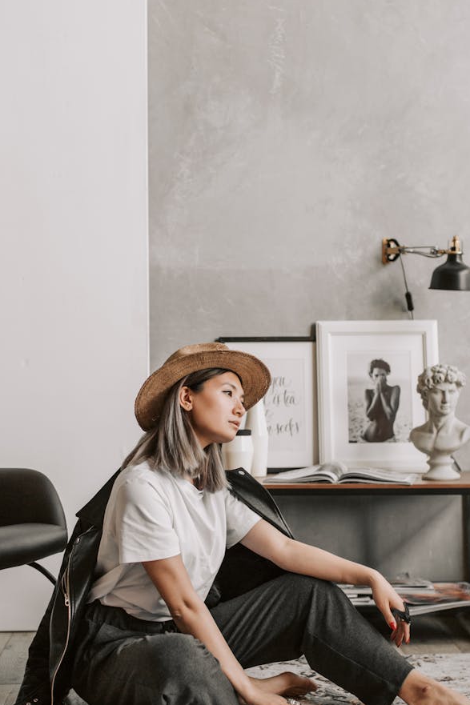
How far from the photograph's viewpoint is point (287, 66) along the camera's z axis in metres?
3.66

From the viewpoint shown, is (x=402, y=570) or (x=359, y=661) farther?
(x=402, y=570)

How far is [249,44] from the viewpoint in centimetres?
365

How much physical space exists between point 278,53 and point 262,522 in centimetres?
204

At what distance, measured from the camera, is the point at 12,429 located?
339 centimetres

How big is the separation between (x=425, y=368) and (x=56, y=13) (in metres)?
1.94

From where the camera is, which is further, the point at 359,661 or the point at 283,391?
the point at 283,391

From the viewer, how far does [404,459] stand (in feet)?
11.6

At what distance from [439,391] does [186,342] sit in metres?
1.00

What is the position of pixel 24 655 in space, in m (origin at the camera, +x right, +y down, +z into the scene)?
(-0.71, 1.03, 3.03)

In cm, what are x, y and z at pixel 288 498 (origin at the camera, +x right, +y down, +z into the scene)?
(21, 58, 361)

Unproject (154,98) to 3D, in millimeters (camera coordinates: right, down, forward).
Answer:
(-320, -1005, 3628)

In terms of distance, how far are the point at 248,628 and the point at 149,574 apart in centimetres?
34

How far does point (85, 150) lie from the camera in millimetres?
3477

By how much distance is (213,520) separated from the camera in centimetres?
242

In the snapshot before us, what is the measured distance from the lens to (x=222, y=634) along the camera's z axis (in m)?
2.35

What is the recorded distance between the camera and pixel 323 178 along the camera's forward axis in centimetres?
365

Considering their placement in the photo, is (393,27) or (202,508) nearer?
(202,508)

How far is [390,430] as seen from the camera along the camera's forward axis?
11.7 feet

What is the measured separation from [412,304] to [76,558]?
6.07 ft

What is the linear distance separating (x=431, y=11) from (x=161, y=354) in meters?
1.74
